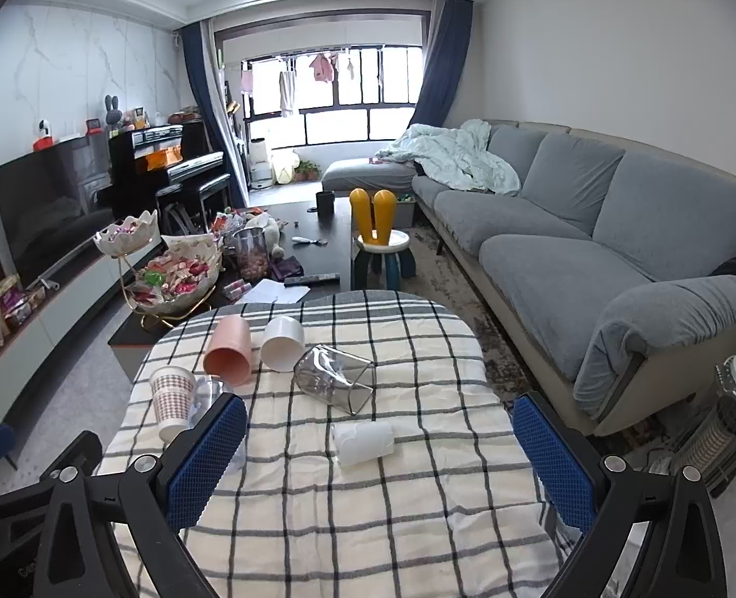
Query: Which would the camera see as farther away: the surface at x=390, y=358 or the surface at x=533, y=221? Reply in plain English.
Result: The surface at x=533, y=221 is further away.
Query: i need the depth for the surface at x=574, y=120
Reply in plain English.
Result: Roughly 1.52 meters from the viewpoint.
Query: Can you tell if the surface at x=229, y=194 is more than 2 meters away from the camera? Return a boolean.
Result: True
Query: Let me check the distance from the surface at x=304, y=74 to the surface at x=533, y=221. Reply in plain English.
Result: Looks like 3.98 meters.
